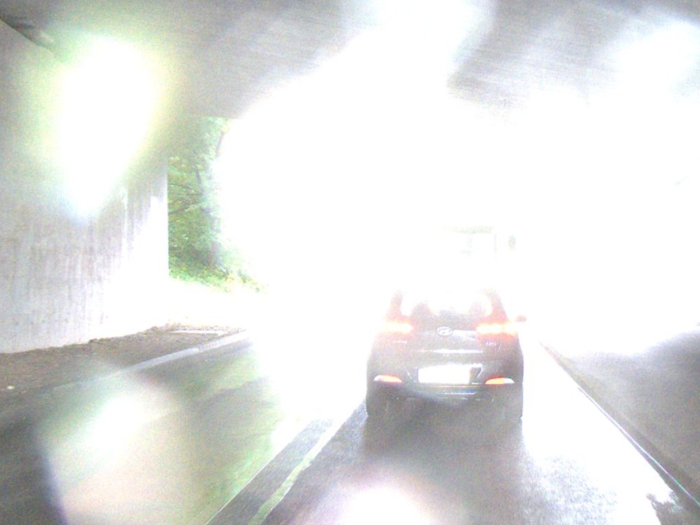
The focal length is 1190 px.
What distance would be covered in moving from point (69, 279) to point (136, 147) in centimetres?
538

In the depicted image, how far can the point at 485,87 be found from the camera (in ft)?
82.9

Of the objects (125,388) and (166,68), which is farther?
(166,68)

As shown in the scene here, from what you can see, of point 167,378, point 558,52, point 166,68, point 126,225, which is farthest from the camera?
point 126,225

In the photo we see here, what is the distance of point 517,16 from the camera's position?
19769mm

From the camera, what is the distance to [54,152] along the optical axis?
72.6ft

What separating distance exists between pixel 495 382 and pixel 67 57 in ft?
47.3

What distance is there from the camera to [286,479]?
9.12 metres

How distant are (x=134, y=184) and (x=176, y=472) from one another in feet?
61.2

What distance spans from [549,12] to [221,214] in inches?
735

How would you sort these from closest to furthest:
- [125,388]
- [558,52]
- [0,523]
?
[0,523]
[125,388]
[558,52]

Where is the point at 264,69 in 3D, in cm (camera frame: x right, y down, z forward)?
(-169, -370, 2422)

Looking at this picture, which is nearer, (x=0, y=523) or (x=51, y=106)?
(x=0, y=523)

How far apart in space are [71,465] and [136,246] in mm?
17657

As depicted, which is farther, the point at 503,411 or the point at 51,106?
the point at 51,106

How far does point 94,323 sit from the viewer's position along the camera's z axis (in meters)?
24.3

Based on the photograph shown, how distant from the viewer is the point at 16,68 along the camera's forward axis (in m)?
20.3

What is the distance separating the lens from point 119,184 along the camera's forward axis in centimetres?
2613

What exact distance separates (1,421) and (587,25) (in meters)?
11.9

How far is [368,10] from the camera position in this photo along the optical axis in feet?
64.8

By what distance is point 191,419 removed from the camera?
42.2 ft

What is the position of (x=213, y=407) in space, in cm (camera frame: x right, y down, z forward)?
(-156, 159, 1389)

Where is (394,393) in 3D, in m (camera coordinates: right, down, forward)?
(0.46, 1.28, 12.24)
